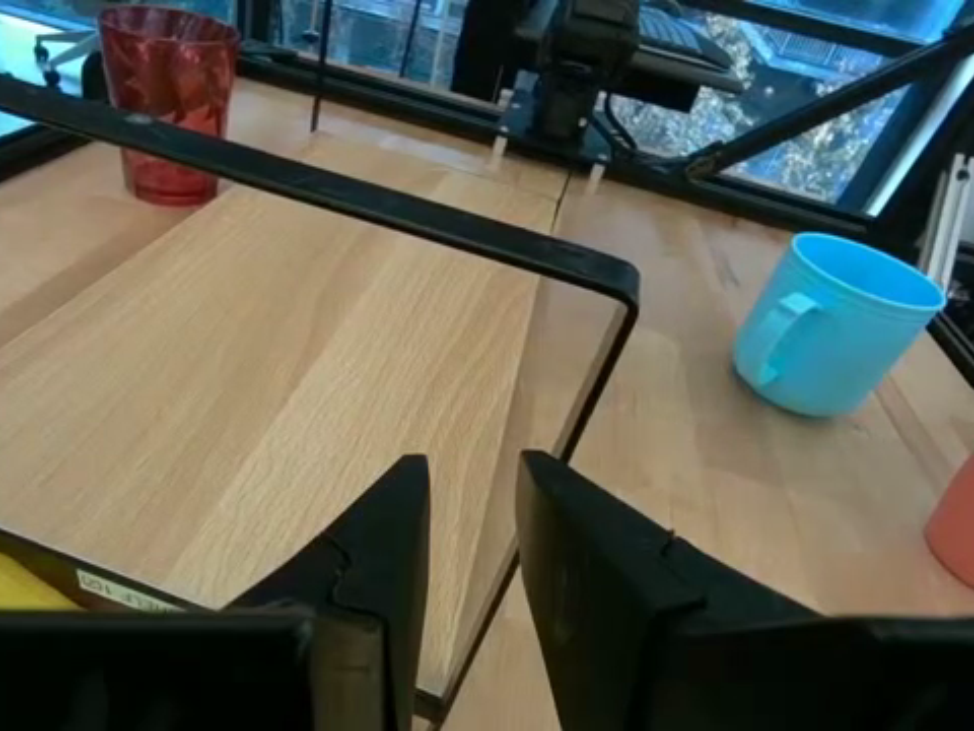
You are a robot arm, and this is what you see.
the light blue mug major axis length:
11.5 centimetres
